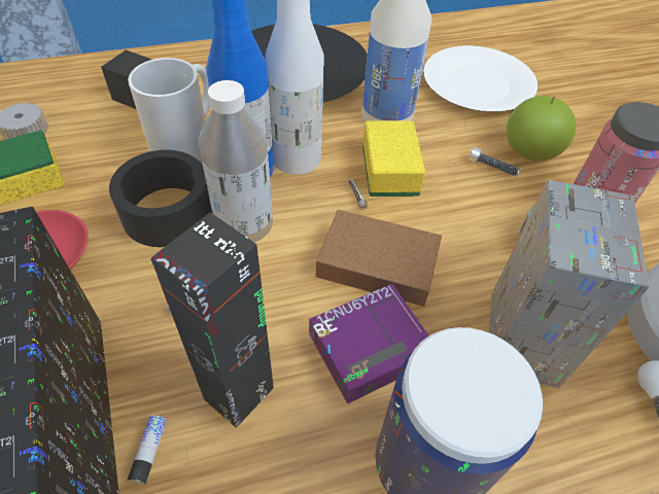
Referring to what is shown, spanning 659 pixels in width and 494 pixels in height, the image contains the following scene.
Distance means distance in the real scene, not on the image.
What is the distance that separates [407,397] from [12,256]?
10.48 inches

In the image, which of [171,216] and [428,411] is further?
[171,216]

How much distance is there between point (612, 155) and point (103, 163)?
560mm

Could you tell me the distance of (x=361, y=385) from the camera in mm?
436

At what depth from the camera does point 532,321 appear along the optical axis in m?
0.40

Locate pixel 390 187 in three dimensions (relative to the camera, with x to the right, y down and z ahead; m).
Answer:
(0.069, -0.067, 0.599)

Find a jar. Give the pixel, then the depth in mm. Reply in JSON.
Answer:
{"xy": [457, 415], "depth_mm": 300}

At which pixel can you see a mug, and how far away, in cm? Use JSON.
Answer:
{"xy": [174, 110], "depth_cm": 55.9}

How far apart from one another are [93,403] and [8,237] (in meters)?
0.14

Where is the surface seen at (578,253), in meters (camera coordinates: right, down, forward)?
(0.169, 0.005, 0.361)

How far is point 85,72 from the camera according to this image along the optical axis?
2.445 feet

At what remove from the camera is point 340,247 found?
1.728ft

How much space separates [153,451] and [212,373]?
0.330 feet

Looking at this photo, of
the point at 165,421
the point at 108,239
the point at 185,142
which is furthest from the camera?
the point at 185,142

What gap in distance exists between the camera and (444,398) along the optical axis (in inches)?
12.06

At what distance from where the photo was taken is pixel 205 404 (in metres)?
0.45

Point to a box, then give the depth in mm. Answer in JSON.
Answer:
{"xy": [367, 341], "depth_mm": 461}

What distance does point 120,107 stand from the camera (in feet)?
2.29

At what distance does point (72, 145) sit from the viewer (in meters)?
0.65

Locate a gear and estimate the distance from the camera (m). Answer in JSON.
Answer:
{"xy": [22, 120], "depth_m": 0.641}

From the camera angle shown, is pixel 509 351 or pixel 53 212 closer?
pixel 509 351
